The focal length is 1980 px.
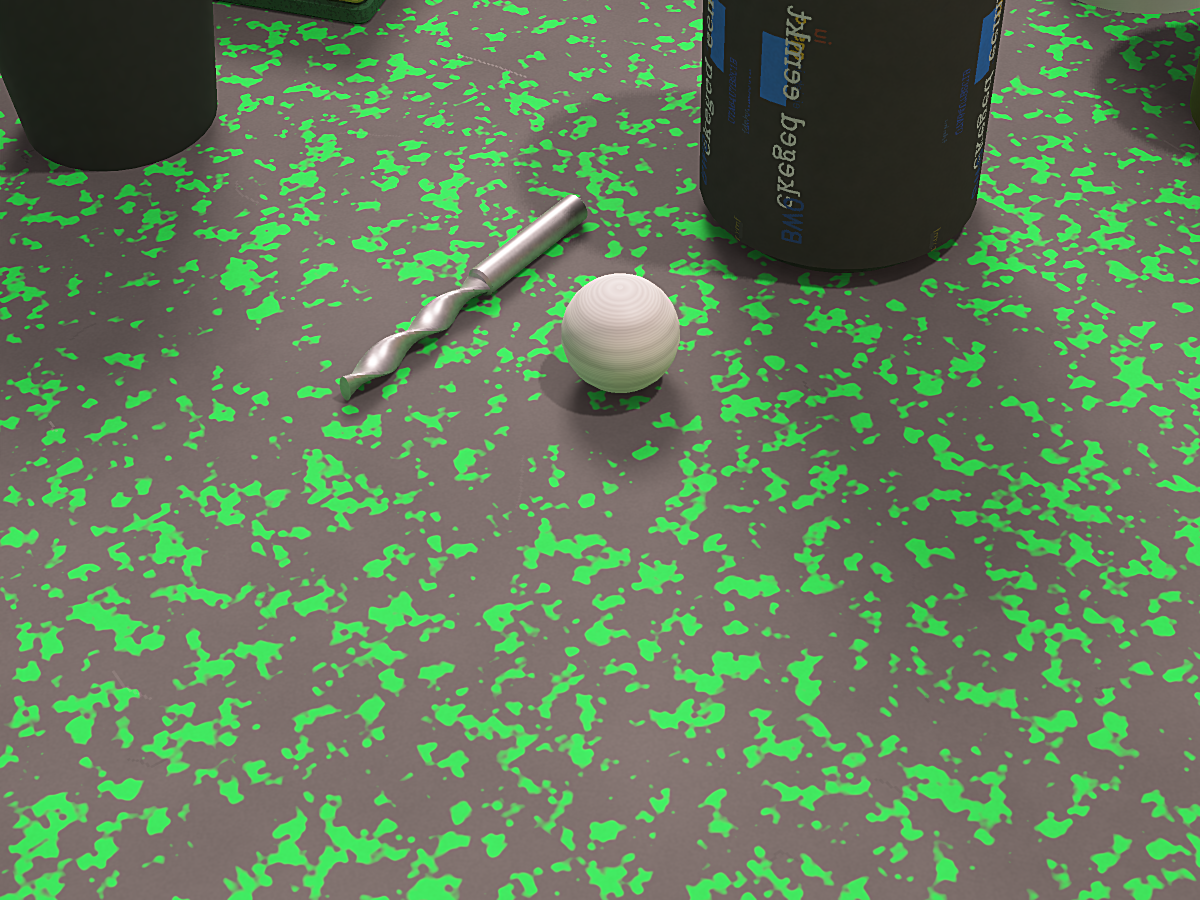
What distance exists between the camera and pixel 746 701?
14.56 inches

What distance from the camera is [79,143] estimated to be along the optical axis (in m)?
0.485

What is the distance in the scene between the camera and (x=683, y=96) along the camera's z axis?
510 millimetres

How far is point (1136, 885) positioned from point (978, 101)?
178 millimetres

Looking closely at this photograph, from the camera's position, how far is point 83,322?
45.1 cm

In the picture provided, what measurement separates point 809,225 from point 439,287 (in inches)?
3.39

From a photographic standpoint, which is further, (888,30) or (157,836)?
(888,30)

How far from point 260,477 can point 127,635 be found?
47 mm

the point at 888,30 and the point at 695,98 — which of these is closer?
the point at 888,30

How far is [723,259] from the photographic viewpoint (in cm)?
46.3

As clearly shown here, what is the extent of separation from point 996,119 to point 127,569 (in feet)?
0.806

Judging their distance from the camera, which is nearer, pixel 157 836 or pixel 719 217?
pixel 157 836

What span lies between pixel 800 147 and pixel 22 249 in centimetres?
18.6

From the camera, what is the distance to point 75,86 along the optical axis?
18.52 inches

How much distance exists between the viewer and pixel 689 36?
1.740 ft

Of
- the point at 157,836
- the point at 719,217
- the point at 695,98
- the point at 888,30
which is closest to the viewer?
the point at 157,836

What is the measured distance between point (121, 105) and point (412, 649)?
174mm

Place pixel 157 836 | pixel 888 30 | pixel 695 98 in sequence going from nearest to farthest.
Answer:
pixel 157 836, pixel 888 30, pixel 695 98

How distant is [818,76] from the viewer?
0.415 m

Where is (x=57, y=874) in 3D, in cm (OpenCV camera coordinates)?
(-9.5, 7.4, 34.5)

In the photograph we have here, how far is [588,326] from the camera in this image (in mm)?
415

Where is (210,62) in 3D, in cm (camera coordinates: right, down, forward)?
(-9.7, -9.7, 49.4)

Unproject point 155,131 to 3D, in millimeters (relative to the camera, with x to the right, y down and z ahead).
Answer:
(-109, -78, 487)
